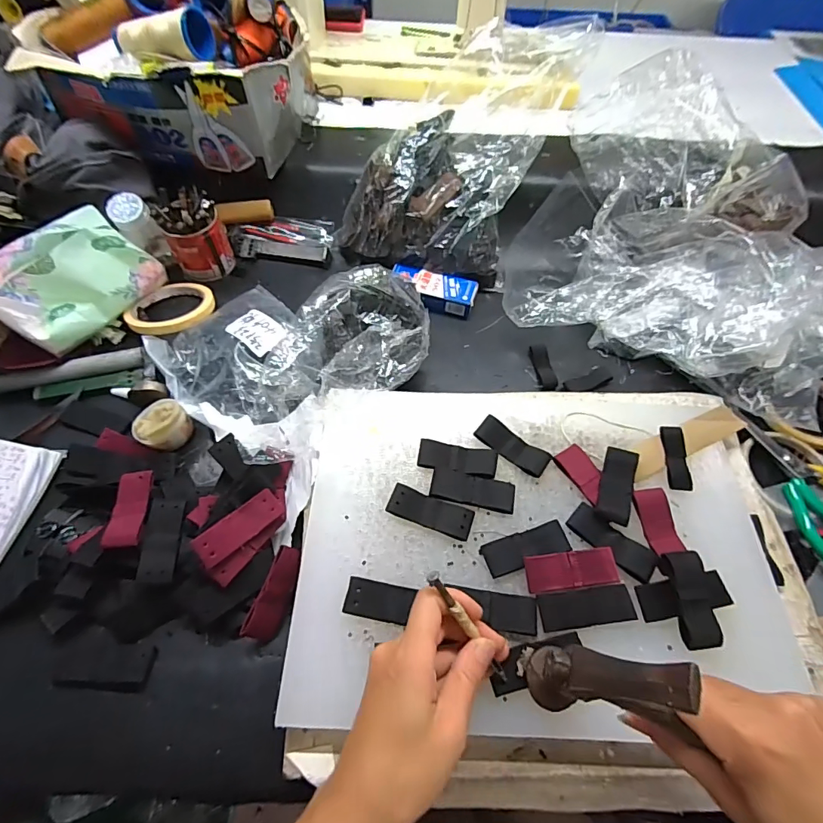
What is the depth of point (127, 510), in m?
0.348
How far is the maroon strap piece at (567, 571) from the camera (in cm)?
32.5
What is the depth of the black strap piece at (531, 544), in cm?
33.5
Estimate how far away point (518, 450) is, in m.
0.373
